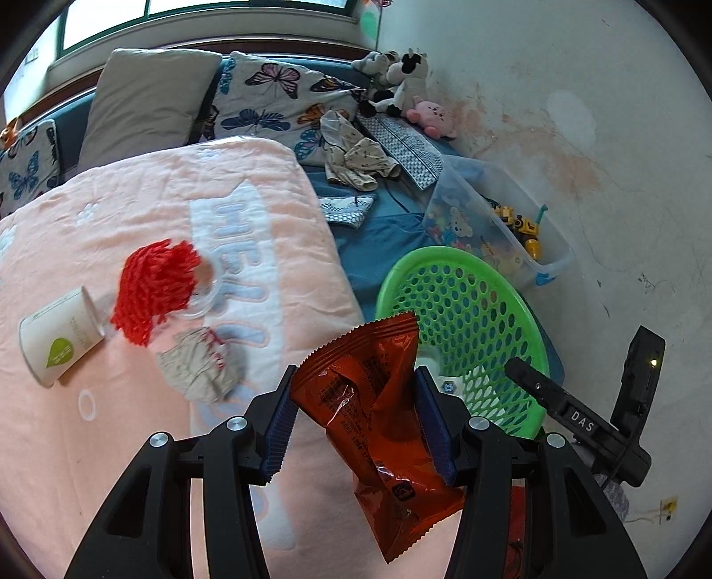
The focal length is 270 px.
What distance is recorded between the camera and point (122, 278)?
0.147 metres

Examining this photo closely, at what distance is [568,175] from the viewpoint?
580 millimetres

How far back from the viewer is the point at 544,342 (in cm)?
75.4

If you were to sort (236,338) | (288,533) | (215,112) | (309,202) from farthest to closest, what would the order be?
(215,112) > (309,202) > (236,338) > (288,533)

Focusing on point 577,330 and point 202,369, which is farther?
point 577,330

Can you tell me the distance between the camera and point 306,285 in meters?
0.266

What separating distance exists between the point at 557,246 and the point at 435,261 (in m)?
0.640

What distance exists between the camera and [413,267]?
0.306m

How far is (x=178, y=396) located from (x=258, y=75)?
107.2 cm

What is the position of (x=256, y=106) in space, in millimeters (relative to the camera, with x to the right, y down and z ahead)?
(-365, -723, 772)

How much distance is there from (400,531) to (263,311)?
8.18 inches

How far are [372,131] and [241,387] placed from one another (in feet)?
3.708

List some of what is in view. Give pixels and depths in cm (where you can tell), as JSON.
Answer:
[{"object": "green mesh basket", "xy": [445, 254]}, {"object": "clear plastic toy box", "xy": [490, 214]}, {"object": "crumpled tissue", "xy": [200, 370], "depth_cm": 15.6}, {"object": "paper cup", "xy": [58, 343]}, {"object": "red foam net", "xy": [151, 285]}, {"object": "crumpled orange-red snack wrapper", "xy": [370, 401], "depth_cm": 10.7}]

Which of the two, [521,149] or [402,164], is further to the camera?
[402,164]

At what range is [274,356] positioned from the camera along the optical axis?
22.3cm

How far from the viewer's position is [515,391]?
13.05 inches

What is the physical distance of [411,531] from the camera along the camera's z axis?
83mm

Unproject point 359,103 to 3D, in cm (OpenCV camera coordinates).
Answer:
(2.0, -86.4, 95.9)
